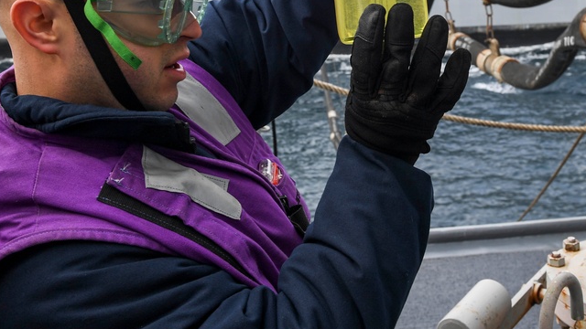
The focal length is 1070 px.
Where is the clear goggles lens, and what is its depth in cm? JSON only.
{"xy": [151, 0], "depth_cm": 116.2}
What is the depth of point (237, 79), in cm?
144.0
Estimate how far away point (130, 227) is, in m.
1.046
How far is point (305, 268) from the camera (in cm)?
106.3
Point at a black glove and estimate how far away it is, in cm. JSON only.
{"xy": [400, 84], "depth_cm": 110.1}
